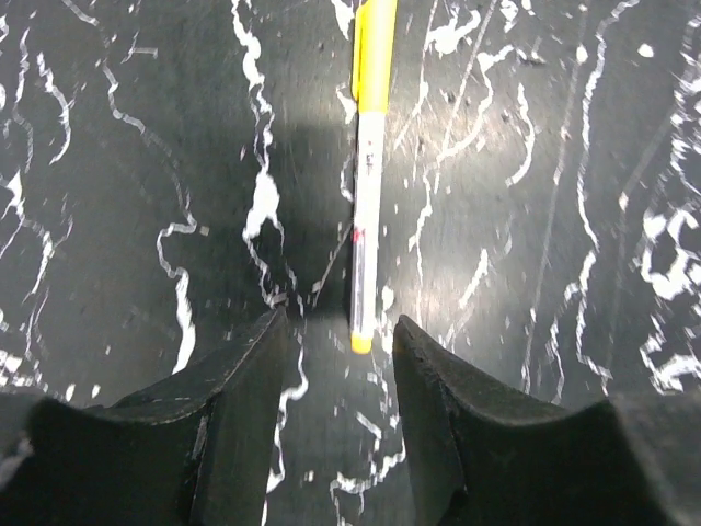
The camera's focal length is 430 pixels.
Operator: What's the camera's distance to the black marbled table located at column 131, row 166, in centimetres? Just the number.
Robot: 17.5
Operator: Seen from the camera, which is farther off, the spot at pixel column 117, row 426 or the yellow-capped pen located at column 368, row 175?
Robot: yellow-capped pen located at column 368, row 175
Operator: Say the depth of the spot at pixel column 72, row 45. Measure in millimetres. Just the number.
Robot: 163
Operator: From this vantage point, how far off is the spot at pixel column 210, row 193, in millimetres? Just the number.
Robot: 179
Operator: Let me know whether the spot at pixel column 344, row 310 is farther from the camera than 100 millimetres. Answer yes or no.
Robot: yes
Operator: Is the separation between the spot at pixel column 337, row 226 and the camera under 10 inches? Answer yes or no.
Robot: yes
